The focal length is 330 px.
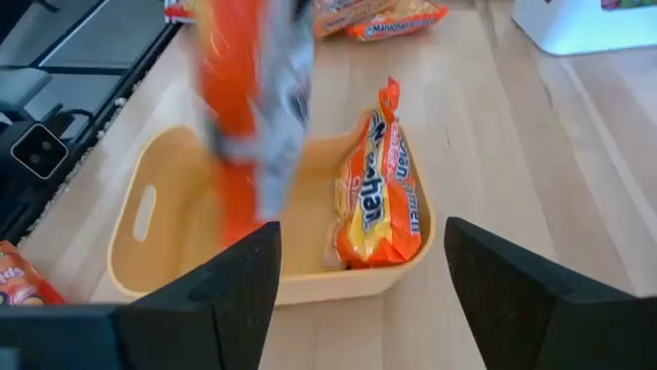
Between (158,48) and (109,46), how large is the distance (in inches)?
83.71

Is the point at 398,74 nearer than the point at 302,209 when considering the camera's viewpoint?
No

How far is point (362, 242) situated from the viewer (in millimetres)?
197

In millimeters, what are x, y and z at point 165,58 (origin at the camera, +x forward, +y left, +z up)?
(484, 236, 184)

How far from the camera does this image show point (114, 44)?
2151 millimetres

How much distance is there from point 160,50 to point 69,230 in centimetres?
30.9

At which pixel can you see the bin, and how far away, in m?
(154, 226), 0.241 m

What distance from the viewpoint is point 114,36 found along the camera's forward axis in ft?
7.27

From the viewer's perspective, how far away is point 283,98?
0.545 ft

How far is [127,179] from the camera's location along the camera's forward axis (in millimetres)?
348

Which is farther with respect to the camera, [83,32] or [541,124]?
[83,32]

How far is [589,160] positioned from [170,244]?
39.2cm

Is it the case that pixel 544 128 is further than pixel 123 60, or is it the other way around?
pixel 123 60

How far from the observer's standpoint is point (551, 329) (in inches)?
2.41

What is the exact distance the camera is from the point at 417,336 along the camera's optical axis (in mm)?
240

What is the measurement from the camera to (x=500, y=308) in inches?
3.03

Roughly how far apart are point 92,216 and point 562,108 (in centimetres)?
50.8

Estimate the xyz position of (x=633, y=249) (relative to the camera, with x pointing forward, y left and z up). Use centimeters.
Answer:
(27.0, -24.9, -5.3)
